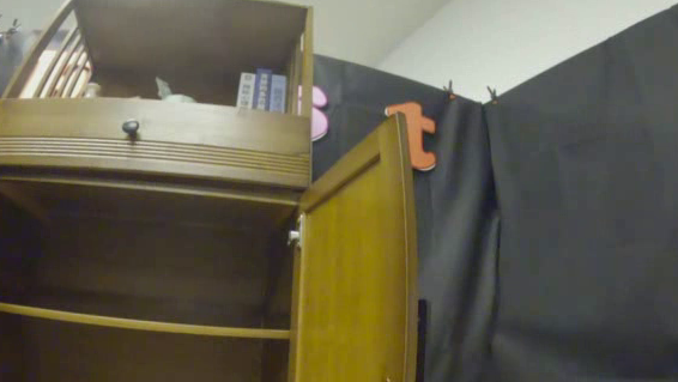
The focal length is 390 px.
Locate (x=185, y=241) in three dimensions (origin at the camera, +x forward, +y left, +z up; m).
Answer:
(0.836, 0.357, -0.126)

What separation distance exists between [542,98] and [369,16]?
1.868 meters

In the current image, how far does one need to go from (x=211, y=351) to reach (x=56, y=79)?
79.1 centimetres

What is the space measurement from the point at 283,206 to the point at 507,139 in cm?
104.3

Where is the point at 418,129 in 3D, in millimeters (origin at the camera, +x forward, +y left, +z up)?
(1295, -274, 243)

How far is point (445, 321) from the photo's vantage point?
39.25 inches

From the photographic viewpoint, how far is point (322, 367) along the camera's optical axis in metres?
0.398

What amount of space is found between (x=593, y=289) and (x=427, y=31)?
230.3cm

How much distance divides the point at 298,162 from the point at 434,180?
746 mm

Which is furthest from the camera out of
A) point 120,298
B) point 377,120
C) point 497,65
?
point 497,65

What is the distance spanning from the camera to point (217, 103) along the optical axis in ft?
3.374

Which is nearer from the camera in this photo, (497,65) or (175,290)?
(175,290)

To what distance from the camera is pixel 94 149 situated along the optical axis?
0.476 meters

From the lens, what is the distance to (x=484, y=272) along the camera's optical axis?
1119 millimetres

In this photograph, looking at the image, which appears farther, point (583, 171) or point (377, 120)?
point (377, 120)

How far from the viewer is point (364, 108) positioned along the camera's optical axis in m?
1.250

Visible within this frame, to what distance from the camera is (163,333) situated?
739 millimetres

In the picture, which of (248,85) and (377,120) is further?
(377,120)

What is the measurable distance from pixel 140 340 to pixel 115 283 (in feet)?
0.528

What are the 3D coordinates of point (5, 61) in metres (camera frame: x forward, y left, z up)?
(0.799, 0.988, 0.533)

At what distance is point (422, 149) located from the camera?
1.268 metres

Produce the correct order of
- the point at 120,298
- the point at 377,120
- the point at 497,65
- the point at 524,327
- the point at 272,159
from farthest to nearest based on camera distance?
the point at 497,65, the point at 377,120, the point at 524,327, the point at 120,298, the point at 272,159

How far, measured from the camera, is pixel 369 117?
123.8 cm
